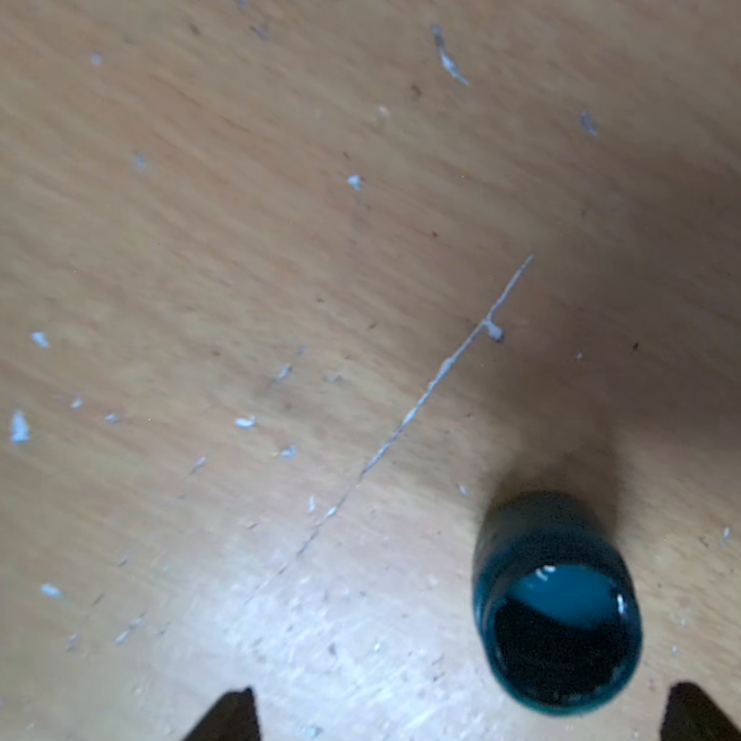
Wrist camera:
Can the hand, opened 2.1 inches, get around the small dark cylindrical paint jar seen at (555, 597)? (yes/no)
yes
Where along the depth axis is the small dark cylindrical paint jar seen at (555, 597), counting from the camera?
around 5 inches
